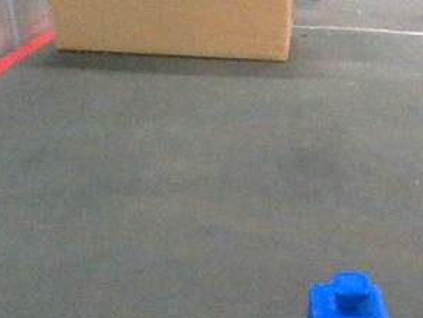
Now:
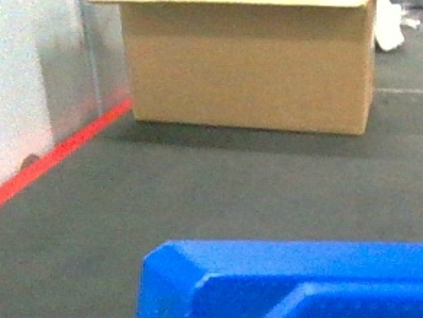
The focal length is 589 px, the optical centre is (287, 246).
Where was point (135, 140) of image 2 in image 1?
[59, 65]
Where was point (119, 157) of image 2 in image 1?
[46, 79]
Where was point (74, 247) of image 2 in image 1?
[14, 149]
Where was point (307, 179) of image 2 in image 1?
[238, 94]
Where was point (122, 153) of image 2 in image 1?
[48, 76]
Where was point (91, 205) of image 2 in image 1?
[25, 117]
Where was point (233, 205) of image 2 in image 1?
[169, 114]
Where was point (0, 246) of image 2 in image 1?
out of view
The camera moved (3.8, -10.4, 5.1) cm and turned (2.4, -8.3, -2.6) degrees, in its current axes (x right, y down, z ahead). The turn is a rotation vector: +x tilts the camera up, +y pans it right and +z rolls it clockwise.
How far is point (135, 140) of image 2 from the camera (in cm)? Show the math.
Match in image 1: (59, 65)
Lens distortion: small
Without the rotation = (59, 65) rotated by (-2.4, 8.3, 2.6) degrees = (162, 91)
Shift in y = 91 − 140 = -49 px
Pixels from centre = 91 − 246 = -155 px
Depth = (focal length × move down − pixels from centre × move ahead) ÷ shift = (589 × (-10.4) − (-155) × 5.1) ÷ (-49) = (-6125.6 − (-790.5)) ÷ (-49) = -5335.1 ÷ (-49) = 108.9 cm
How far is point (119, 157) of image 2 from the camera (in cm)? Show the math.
Match in image 1: (46, 79)
Lens distortion: small
Without the rotation = (46, 79) rotated by (-2.4, 8.3, 2.6) degrees = (149, 104)
Shift in y = 104 − 157 = -53 px
Pixels from centre = 104 − 246 = -142 px
Depth = (focal length × move down − pixels from centre × move ahead) ÷ shift = (589 × (-10.4) − (-142) × 5.1) ÷ (-53) = (-6125.6 − (-724.2)) ÷ (-53) = -5401.4 ÷ (-53) = 101.9 cm
